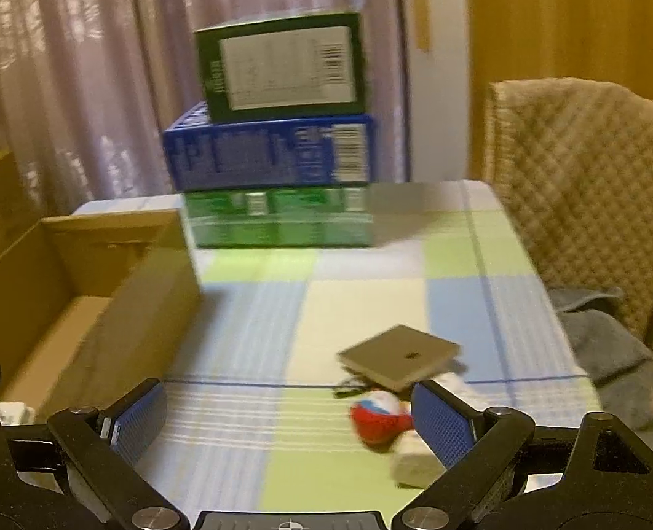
**Range to the checked tablecloth seen at (352, 300), in cm? No need to be exact.**
It's about 55 centimetres away.

**So is the flat tan box seen at (399, 354) further from the camera than 26 centimetres, would you say? (Y/N)**
Y

**What's the distance to the small white block seen at (414, 465) from the camera position, in cm? No need to be exact.**
It's 32 centimetres away.

**Report the depth value at the spot at pixel (515, 325). Report lengths in cm. No need to be exact.**
Close to 48 centimetres.

**Which would the camera see as farther away: the spot at pixel (533, 45) or the spot at pixel (325, 78)?**
The spot at pixel (533, 45) is more distant.

**Please report the distance between the lens and the spot at pixel (299, 35). Report lengths in cm. No need to be exact.**
It's roughly 48 centimetres from the lens.

**The spot at pixel (583, 178) and the spot at pixel (384, 494): which is further from the camera?**
That would be the spot at pixel (583, 178).

